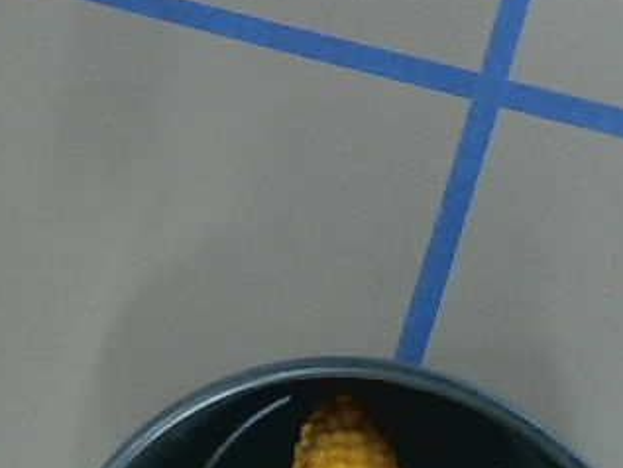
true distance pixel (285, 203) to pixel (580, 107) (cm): 10.9
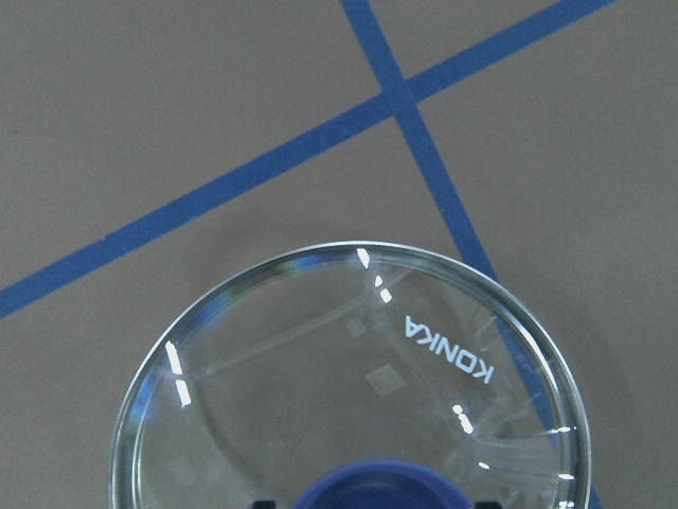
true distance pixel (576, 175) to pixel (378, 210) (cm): 8.5
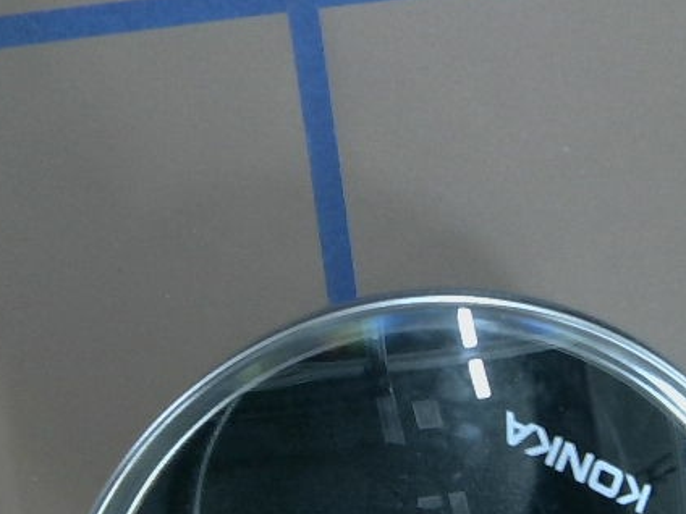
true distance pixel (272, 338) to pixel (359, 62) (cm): 10.0
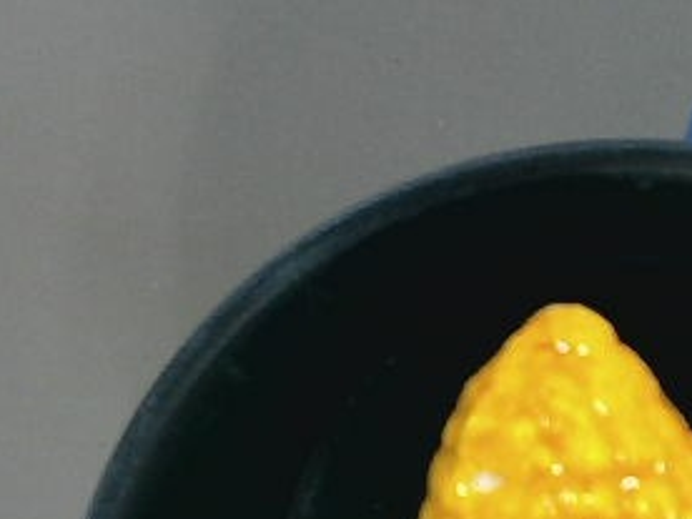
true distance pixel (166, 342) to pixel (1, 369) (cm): 4.2
